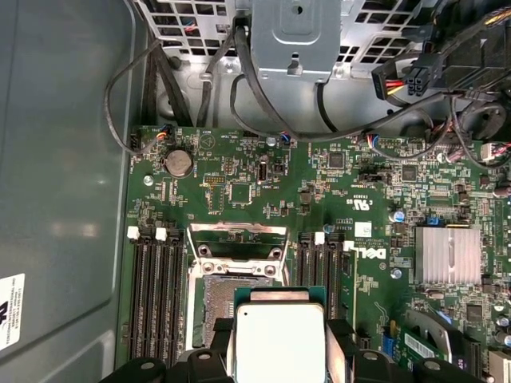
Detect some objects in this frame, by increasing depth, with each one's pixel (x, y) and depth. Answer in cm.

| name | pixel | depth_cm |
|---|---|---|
| black cable | [495, 17] | 16.6 |
| black cable | [242, 47] | 17.8 |
| black cable | [233, 92] | 20.1 |
| black cable | [437, 97] | 23.0 |
| black cable | [393, 100] | 23.1 |
| silver heatsink | [443, 255] | 23.2 |
| black memory slot | [317, 259] | 23.7 |
| black memory slot | [332, 280] | 23.8 |
| black memory slot | [303, 278] | 23.8 |
| black cable | [457, 129] | 23.9 |
| black cable | [155, 44] | 24.0 |
| green expansion card | [397, 250] | 24.4 |
| black cable | [323, 114] | 25.4 |
| black cable | [182, 116] | 26.0 |
| black cable | [202, 115] | 26.4 |
| black cable | [148, 112] | 26.4 |

